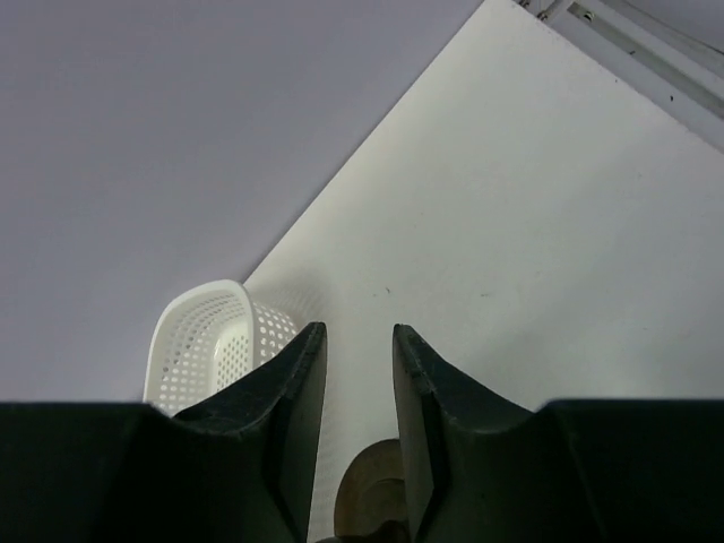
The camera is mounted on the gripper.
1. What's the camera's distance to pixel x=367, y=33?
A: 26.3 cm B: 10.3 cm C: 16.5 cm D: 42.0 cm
D
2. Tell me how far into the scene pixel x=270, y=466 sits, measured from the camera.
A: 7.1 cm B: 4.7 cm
A
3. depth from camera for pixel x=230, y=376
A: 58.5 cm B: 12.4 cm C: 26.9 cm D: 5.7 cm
A
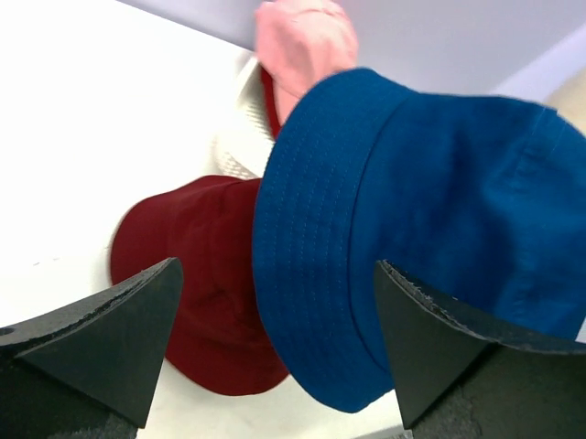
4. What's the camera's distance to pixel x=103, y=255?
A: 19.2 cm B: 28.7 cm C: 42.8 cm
C
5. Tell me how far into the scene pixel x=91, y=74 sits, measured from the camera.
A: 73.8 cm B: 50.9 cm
B
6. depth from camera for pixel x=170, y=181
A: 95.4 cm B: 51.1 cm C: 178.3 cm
B
